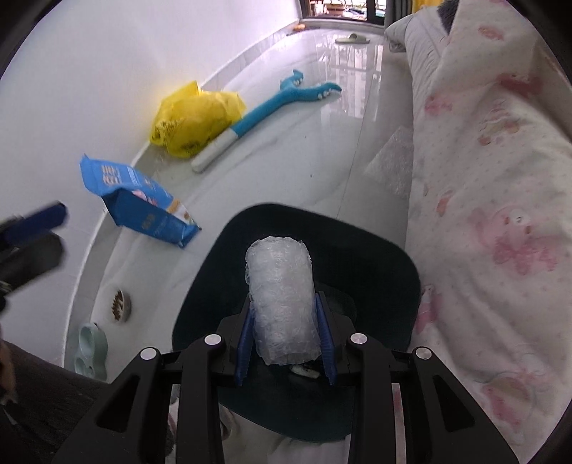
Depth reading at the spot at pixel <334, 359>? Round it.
0.07 m
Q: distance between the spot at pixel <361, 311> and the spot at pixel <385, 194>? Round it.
0.31 m
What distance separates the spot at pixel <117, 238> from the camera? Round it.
0.64 m
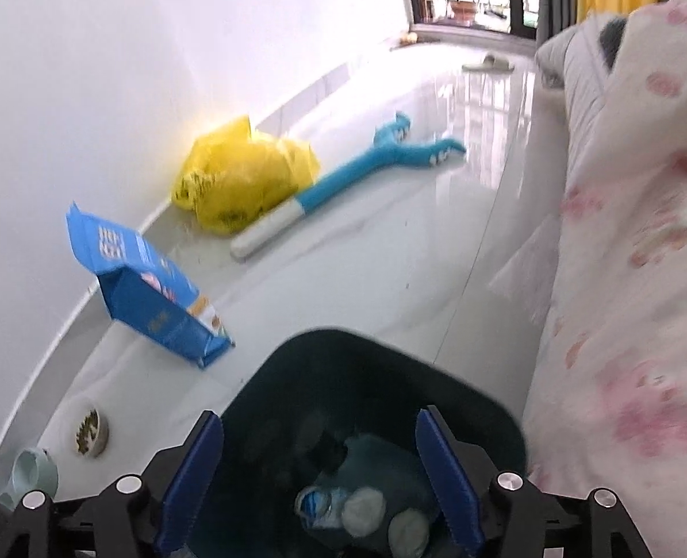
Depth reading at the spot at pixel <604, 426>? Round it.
0.12 m
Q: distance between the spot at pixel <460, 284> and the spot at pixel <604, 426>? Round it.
0.51 m
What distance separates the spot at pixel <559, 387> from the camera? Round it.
0.20 m
